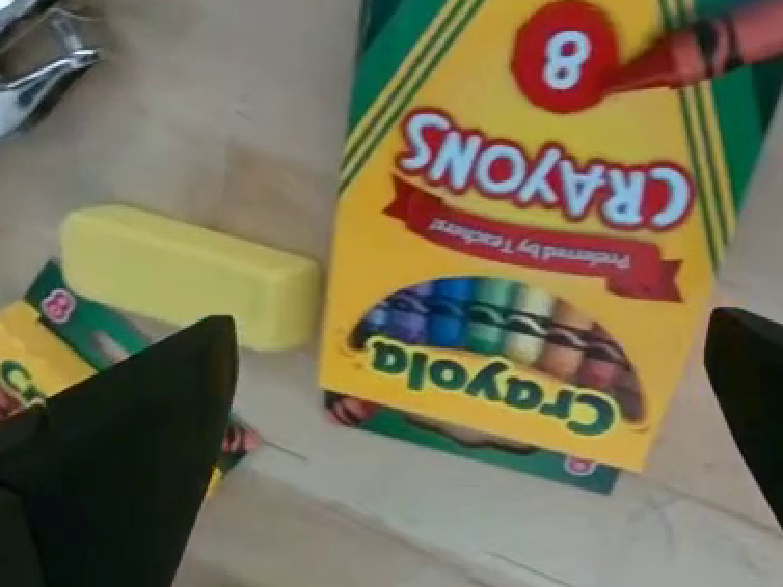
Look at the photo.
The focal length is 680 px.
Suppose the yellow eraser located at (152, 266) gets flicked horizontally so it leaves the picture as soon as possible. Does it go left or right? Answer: Left.
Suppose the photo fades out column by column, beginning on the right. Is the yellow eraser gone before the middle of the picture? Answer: No.
